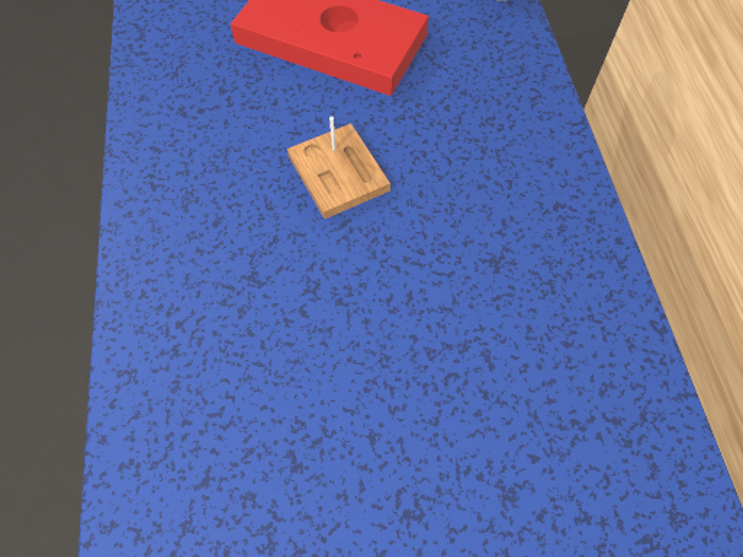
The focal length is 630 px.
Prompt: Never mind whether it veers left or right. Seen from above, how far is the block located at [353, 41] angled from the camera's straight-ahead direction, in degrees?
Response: 65°

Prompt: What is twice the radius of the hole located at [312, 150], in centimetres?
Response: 2 cm

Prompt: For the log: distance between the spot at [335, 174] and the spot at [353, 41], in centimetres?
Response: 19 cm

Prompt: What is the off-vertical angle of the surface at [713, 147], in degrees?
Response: 0°

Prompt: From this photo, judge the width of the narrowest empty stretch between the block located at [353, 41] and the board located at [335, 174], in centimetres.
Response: 7 cm

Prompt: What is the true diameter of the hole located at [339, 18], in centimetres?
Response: 5 cm

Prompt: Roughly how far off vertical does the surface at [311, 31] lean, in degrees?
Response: 90°

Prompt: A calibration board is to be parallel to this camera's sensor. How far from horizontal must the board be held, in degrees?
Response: 28°

